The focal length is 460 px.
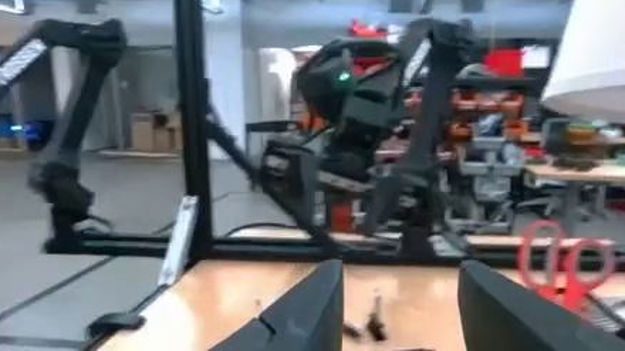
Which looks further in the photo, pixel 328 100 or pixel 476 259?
pixel 476 259

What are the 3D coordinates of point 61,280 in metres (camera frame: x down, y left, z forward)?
(0.653, 1.537, 2.948)

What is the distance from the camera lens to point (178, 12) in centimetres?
71.9

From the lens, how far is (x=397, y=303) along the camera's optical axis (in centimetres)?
59.1

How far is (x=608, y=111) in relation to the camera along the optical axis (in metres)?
0.52

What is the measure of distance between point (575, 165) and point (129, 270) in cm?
278.1

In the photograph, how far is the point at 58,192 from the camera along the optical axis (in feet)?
2.62

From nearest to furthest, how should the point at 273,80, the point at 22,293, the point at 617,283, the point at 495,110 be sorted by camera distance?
the point at 617,283
the point at 495,110
the point at 22,293
the point at 273,80

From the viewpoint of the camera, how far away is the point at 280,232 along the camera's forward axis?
0.89 metres

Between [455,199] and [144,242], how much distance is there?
1.82m

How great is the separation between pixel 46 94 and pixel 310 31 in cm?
300.0

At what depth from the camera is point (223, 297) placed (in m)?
0.63

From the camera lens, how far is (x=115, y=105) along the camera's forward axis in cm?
573.7

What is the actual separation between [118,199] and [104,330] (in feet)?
12.35

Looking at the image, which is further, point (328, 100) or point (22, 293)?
point (22, 293)

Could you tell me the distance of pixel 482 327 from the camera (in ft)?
0.28

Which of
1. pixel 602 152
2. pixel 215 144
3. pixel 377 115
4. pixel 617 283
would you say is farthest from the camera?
pixel 602 152

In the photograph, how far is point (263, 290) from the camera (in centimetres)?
64.8

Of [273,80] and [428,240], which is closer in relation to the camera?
[428,240]

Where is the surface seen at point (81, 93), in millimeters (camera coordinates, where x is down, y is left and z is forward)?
(-129, 363, 772)

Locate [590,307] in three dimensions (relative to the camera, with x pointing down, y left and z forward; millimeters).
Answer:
(110, -231, 356)

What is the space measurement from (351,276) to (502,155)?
5.507 feet
